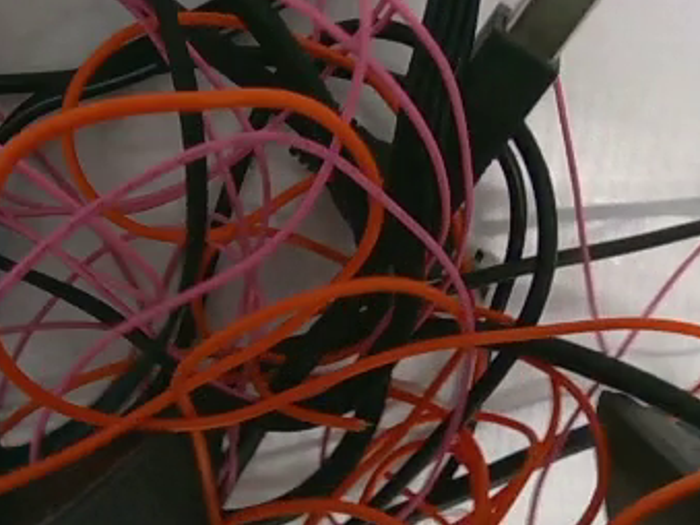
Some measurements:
**Pixel (643,389) nearer to the lens than pixel (5,408)? Return a boolean.**
True

**what is distance of pixel (182,209) to the camera**
14.9 centimeters.

**Let me know the depth of pixel (599,267).**
16.9 centimeters.

**How far off is pixel (672,439) from whoever took this picture?**
11.2 centimeters.

**How much distance separates the camera from pixel (698,201)?**
16.8 centimeters.

**What is the depth value of pixel (562,381)?**
16.4 centimeters.

**Compute the norm of the vector from pixel (5,408) to pixel (643,389).**
11.9 centimeters.

